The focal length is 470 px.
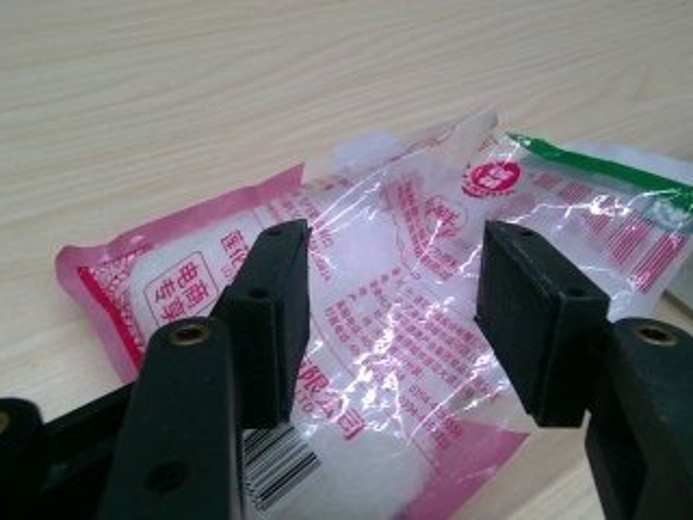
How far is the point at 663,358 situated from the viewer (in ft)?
0.209

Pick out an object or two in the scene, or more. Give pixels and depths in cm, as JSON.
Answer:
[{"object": "bag", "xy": [395, 237], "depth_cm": 17.2}]

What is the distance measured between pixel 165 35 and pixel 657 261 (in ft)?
0.973

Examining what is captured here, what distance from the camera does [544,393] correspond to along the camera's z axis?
0.260 feet

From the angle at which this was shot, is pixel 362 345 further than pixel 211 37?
No

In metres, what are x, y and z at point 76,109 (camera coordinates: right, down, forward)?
(-0.141, -0.079, 0.251)

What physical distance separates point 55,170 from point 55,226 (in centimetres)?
3.5

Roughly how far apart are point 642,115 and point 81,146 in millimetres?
338

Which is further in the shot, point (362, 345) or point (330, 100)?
point (330, 100)

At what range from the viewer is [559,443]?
177 mm

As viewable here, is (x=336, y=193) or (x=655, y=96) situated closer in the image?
(x=336, y=193)

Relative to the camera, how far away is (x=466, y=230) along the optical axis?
0.602 ft

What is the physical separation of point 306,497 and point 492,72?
288 mm

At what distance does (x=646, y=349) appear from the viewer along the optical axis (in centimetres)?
6.6

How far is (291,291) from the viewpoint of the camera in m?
0.086

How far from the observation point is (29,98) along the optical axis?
9.93 inches

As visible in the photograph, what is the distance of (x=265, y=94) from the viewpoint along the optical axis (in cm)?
27.5

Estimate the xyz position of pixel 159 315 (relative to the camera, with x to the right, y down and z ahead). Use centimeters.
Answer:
(-6.2, 1.8, 16.0)
